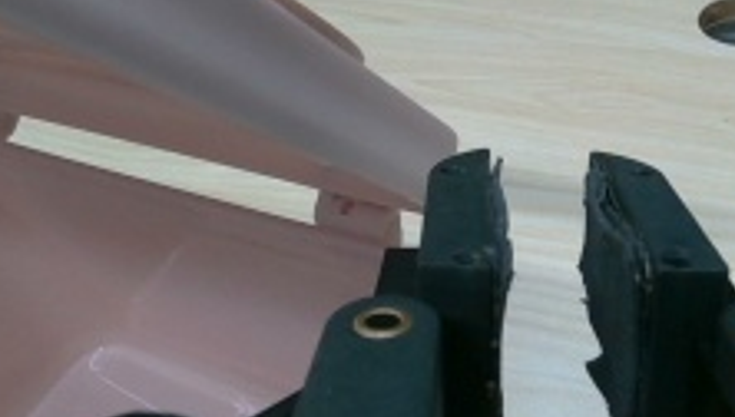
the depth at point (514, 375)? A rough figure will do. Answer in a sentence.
Point (514, 375) sits about 11 inches away.
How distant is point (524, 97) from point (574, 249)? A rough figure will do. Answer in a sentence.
The distance is about 4 inches.
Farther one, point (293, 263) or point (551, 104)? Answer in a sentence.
The farther one is point (551, 104).
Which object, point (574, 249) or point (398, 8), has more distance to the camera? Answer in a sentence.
It would be point (398, 8).
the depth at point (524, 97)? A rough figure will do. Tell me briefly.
Looks like 15 inches.
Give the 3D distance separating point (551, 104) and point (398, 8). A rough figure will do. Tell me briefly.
Somewhere around 6 inches.
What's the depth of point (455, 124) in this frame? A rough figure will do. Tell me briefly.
Estimated at 15 inches.
